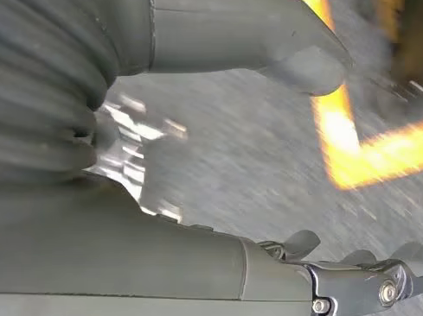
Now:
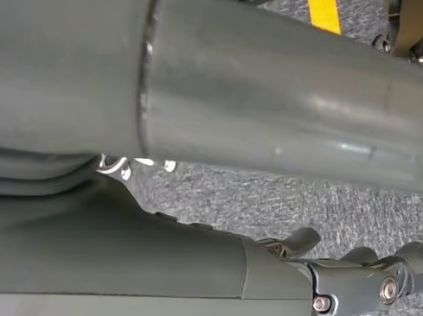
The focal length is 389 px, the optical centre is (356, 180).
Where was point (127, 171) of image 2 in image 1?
hidden
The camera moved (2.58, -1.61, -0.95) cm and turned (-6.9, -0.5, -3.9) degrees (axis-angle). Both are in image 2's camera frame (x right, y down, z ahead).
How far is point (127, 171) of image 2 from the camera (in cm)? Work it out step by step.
Same point in image 1: hidden, so can't triangulate
Depth by eye ≈ 101.6 cm
